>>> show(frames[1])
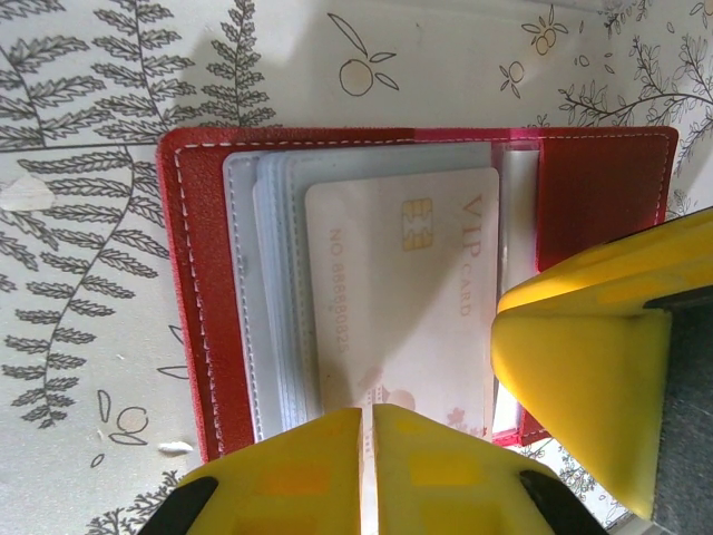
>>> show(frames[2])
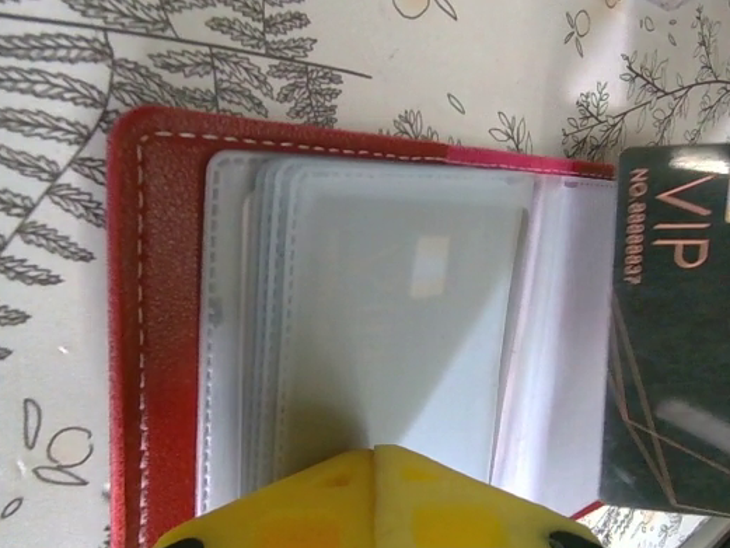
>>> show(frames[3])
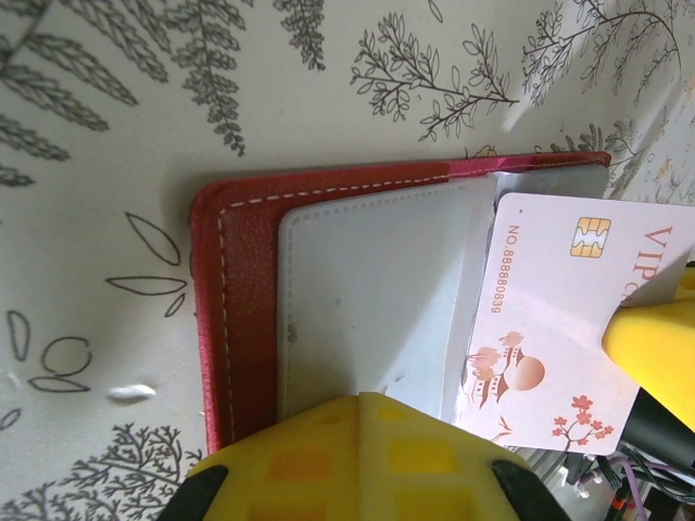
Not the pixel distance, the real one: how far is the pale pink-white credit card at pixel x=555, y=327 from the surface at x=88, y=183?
12.3 centimetres.

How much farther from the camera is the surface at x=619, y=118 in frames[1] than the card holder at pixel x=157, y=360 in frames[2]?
7.9 centimetres.

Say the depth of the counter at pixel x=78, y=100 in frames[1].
7.3 centimetres.

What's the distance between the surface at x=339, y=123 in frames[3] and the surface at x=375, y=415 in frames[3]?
5.4 centimetres.

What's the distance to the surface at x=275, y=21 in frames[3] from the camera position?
6.1 centimetres.

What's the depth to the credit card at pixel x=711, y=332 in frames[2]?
11.3 centimetres.

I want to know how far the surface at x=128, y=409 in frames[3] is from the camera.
6.5 centimetres.

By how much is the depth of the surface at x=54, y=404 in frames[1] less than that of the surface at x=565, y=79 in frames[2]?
4.3 centimetres.

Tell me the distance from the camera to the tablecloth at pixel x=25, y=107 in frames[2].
6.2 centimetres.

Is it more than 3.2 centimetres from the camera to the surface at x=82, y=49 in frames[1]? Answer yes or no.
Yes.

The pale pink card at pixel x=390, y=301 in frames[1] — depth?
9.7 centimetres.

